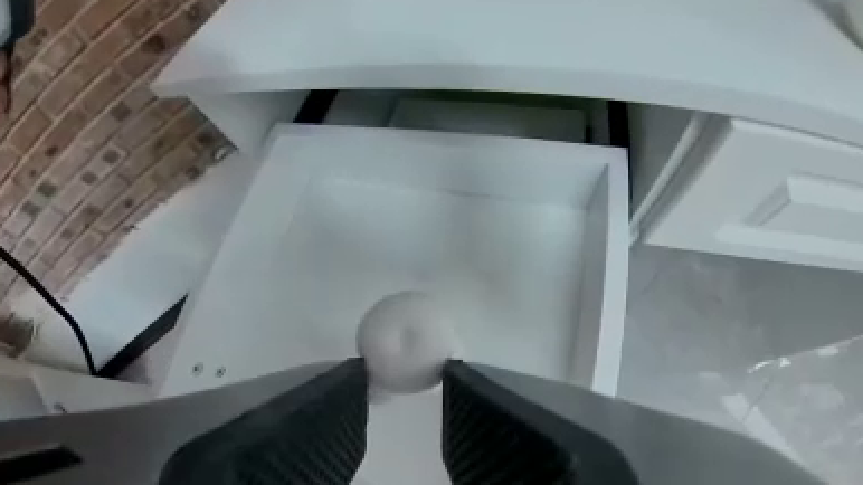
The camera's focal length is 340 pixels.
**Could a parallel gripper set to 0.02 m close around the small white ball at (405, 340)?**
no

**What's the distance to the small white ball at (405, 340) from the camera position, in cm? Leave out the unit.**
11.1

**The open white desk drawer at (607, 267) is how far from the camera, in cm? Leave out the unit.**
19.9

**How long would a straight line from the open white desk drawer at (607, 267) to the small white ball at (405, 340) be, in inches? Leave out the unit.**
6.2

